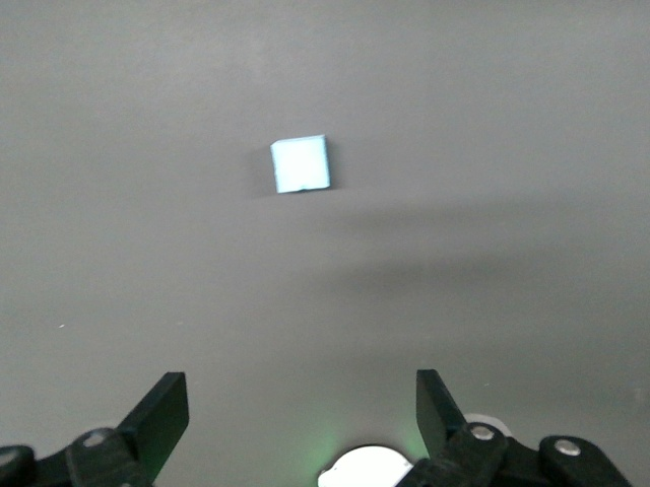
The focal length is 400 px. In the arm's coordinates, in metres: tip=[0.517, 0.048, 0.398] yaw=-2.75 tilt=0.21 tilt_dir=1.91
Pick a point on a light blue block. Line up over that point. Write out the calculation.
Light blue block: pixel (299, 157)
Where the gripper would land: (323, 207)
Error right in the picture ≈ -0.027 m
Error up in the picture ≈ 0.074 m
Picture right, in the arm's axes = (cos(yaw), sin(yaw)) = (cos(-2.75), sin(-2.75)) = (-0.924, -0.382)
Picture up, in the arm's axes = (-sin(yaw), cos(yaw)) = (0.382, -0.924)
Move = error right × picture right + error up × picture up = -0.027 × (-0.924, -0.382) + 0.074 × (0.382, -0.924) = (0.053, -0.058) m
Goal = tip + move = (0.517, 0.048) + (0.053, -0.058) = (0.570, -0.010) m
Distance to move = √(0.053² + (-0.058)²) = 0.079 m
Lined up to begin with (within 0.02 m)? 0.079 ≥ 0.02, so no
